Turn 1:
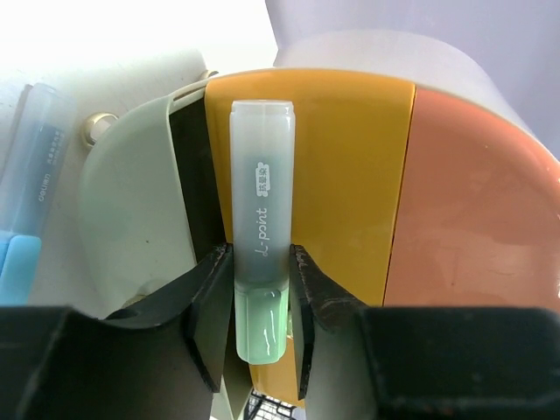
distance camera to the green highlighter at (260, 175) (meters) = 0.12
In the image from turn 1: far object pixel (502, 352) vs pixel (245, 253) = pixel (245, 253)
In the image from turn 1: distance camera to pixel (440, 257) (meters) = 0.14
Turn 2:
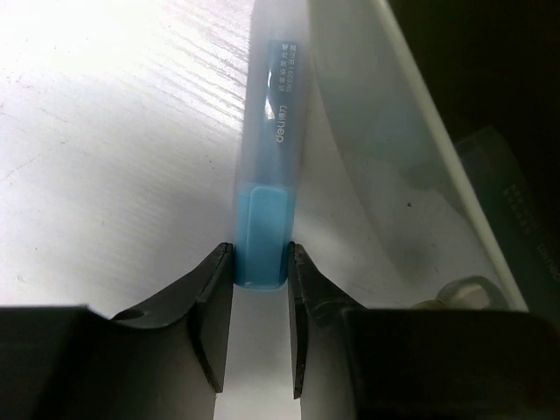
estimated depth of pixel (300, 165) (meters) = 0.15
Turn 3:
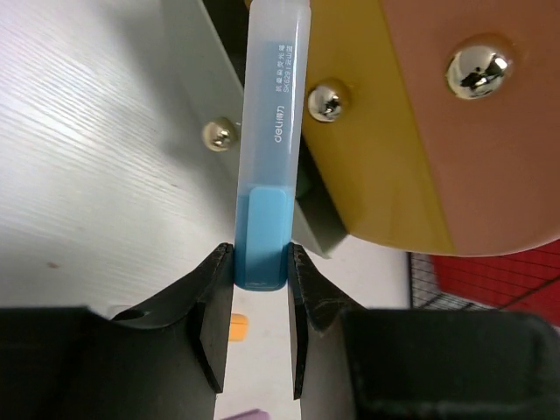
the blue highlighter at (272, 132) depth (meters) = 0.13
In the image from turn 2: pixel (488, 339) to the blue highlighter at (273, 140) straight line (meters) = 0.11
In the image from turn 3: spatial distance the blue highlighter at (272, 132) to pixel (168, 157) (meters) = 0.16
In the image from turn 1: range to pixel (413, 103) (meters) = 0.11
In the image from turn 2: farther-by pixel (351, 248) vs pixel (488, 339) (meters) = 0.12
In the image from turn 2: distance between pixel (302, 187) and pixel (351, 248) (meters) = 0.04
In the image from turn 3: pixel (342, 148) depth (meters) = 0.20
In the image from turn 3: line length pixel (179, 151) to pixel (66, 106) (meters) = 0.08
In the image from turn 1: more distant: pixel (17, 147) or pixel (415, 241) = pixel (17, 147)
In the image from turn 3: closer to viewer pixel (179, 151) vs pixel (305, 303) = pixel (305, 303)
